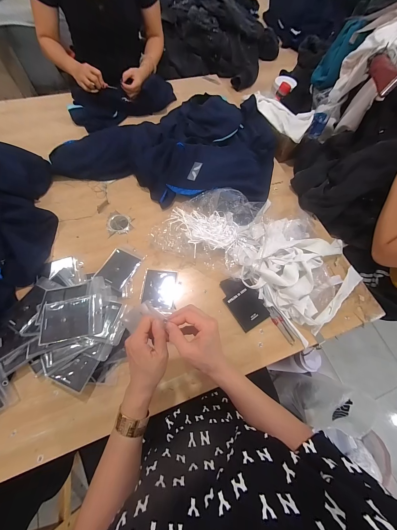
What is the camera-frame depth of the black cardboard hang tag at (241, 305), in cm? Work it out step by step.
Edge pixels: (227, 279), (258, 324)
Real size across the line of sight ≈ 14.7 cm
Apparent size = sqrt((258 - 227)^2 + (324 - 279)^2) = 55 px
Focal length ≈ 210 px
Distance from the camera = focal length * real size / apparent size = 210 * 14.7 / 55 = 56.1 cm
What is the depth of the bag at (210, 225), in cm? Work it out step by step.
Edge pixels: (152, 231), (239, 268)
Real size across the line of sight ≈ 26.2 cm
Apparent size = sqrt((239 - 152)^2 + (268 - 231)^2) = 95 px
Distance from the camera = focal length * real size / apparent size = 210 * 26.2 / 95 = 57.9 cm
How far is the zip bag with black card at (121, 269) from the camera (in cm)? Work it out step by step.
Edge pixels: (132, 251), (106, 283)
Real size across the line of sight ≈ 11.3 cm
Apparent size = sqrt((132 - 106)^2 + (283 - 251)^2) = 41 px
Distance from the camera = focal length * real size / apparent size = 210 * 11.3 / 41 = 57.9 cm
